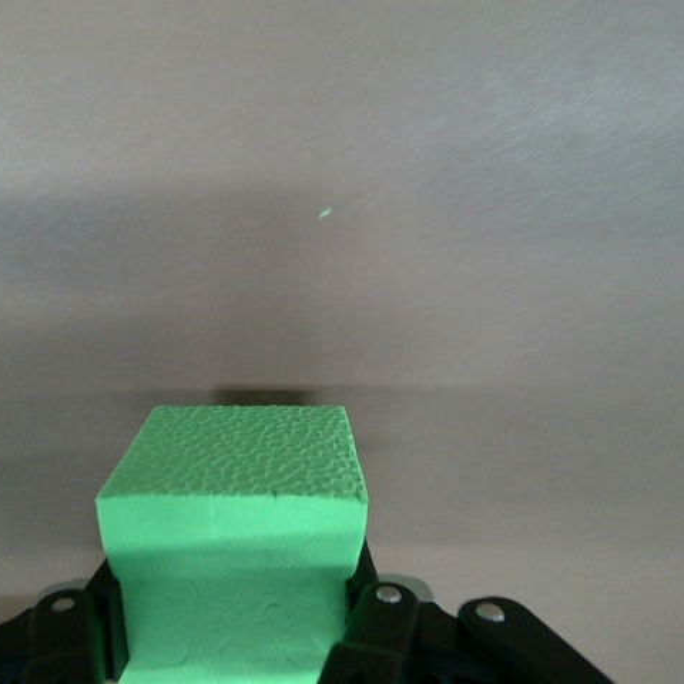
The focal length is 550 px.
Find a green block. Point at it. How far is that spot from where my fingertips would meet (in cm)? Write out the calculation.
Where the fingertips would meet: at (243, 545), depth ≈ 16.4 cm
Green block: at (234, 506), depth ≈ 11.5 cm
Ahead = object depth − fingertip depth = 11.5 − 16.4 = -4.9 cm
Right of the fingertips ≈ 0.1 cm
Down from the fingertips ≈ -2.6 cm
Straight-line distance = √(ahead² + right² + down²) = √((-4.9)² + 0.1² + (-2.6)²) = 5.5 cm
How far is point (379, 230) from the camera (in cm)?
17.8
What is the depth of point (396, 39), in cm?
16.2
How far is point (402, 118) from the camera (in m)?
0.17
